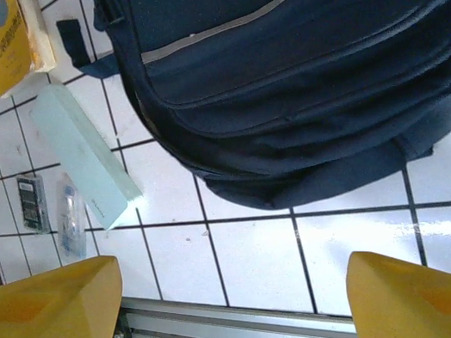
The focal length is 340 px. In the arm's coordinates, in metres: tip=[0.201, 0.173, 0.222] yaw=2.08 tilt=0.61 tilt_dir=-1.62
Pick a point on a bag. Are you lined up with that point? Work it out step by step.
Bag: at (298, 66)
Where the gripper would land if lowered straight down: (351, 163)
Error right in the picture: about -0.024 m
Error up in the picture: about 0.064 m
Picture right, in the arm's axes = (cos(yaw), sin(yaw)) = (cos(2.08), sin(2.08)) = (-0.487, 0.873)
Picture up, in the arm's axes = (-sin(yaw), cos(yaw)) = (-0.873, -0.487)
Move = error right * picture right + error up * picture up = -0.024 * (-0.487, 0.873) + 0.064 * (-0.873, -0.487) = (-0.044, -0.052) m
New position = tip + move = (0.201, 0.173) + (-0.044, -0.052) = (0.157, 0.121) m
Length of the move = sqrt((-0.044)^2 + (-0.052)^2) = 0.068 m
Lined up (within 0.02 m)? 0.068 >= 0.02, so no
